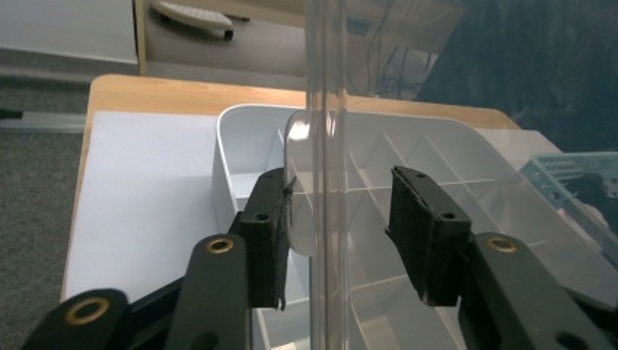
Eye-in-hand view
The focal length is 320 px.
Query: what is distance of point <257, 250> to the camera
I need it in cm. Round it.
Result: Roughly 7cm.
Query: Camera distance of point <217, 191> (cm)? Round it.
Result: Roughly 24cm.
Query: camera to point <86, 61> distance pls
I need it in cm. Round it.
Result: Roughly 118cm.
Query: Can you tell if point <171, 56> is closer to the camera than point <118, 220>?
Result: No.
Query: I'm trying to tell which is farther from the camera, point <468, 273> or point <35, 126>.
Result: Point <35, 126>.
